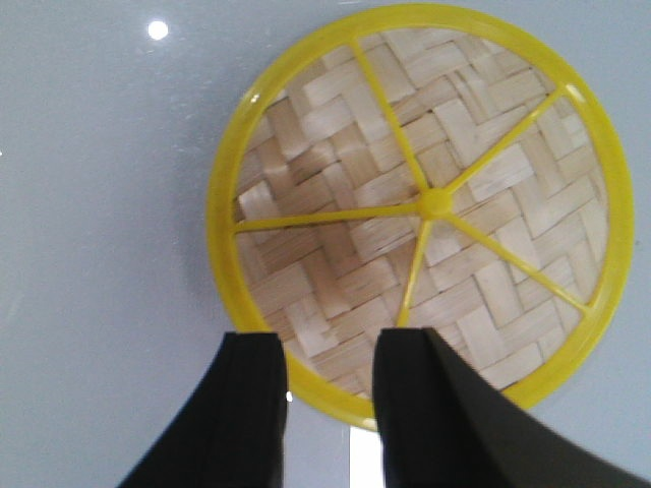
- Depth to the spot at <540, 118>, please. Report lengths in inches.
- approx. 10 inches
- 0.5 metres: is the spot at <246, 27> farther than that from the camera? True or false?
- false
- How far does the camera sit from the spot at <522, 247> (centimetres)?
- approx. 24 centimetres
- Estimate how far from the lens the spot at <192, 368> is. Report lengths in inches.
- approx. 10 inches
